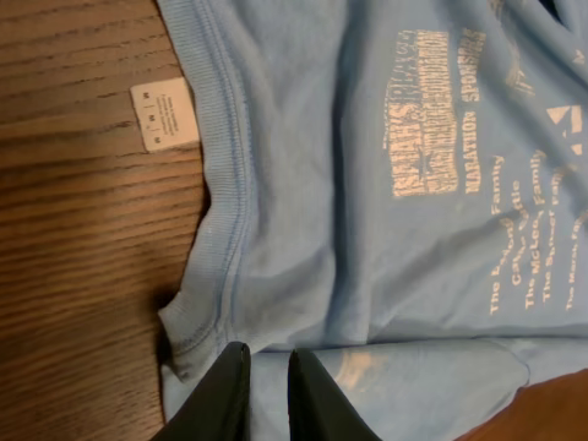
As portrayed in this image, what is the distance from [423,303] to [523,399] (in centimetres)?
14.3

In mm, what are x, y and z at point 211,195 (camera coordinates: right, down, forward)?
(-36, -11, 170)

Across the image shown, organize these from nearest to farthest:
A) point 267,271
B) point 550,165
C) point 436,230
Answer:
point 267,271
point 436,230
point 550,165

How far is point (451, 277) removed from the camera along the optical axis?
0.813 ft

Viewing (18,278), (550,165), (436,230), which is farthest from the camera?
(550,165)

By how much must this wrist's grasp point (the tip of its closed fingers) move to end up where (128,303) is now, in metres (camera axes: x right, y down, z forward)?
(-0.061, 0.000, 0.063)

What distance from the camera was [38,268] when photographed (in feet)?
0.461

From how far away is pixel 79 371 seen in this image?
15.1 centimetres

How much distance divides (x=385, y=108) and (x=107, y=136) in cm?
13.6

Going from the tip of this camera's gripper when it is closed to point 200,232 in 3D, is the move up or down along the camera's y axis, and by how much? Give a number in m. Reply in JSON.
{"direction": "up", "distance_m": 0.029}

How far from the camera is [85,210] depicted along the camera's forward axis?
14.6 centimetres

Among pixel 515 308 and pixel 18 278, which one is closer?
pixel 18 278

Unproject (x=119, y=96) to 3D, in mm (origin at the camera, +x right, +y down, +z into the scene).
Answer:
(-67, -47, 148)

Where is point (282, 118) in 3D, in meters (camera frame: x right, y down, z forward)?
(-0.006, -0.047, 0.182)

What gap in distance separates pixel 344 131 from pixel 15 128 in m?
0.139

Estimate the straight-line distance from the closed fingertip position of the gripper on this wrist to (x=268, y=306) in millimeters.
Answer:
92

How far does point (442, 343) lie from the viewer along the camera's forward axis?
24.2cm

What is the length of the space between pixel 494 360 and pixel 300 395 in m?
0.229

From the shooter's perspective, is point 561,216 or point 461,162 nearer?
point 461,162

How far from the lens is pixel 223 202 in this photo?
17.1cm

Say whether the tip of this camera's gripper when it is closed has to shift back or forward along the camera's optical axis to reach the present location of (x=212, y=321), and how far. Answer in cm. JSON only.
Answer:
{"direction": "forward", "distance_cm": 7.4}

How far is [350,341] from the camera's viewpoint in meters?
0.200

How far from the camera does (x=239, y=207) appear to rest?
175mm

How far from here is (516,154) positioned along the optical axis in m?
0.265

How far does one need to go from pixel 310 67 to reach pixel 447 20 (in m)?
0.095

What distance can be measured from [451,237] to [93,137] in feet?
0.655

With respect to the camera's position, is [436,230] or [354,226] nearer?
[354,226]
